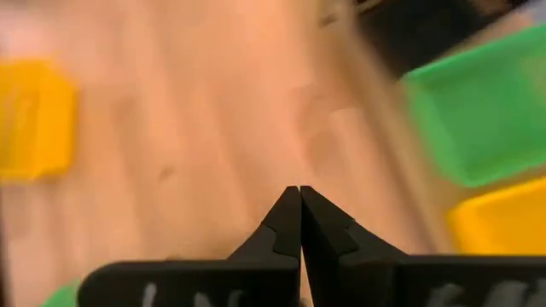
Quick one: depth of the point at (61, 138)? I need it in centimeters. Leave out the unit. 35.7
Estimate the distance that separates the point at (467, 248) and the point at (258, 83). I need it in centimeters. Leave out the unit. 29.6
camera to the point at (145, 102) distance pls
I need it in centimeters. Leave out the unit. 38.1
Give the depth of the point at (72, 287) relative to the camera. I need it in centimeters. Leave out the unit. 34.5
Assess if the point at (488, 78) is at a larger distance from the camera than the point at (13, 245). No.
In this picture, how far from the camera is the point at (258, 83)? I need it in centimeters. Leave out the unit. 36.8
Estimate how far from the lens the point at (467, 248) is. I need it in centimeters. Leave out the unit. 26.2
